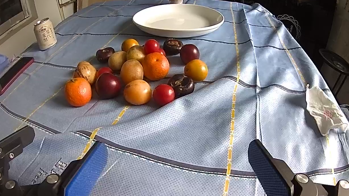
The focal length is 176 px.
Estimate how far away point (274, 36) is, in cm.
43.3
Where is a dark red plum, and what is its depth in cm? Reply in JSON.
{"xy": [107, 85], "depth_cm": 24.6}
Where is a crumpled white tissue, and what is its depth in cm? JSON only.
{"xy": [323, 110], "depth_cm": 21.5}
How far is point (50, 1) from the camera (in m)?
1.13
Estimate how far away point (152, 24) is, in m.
0.48
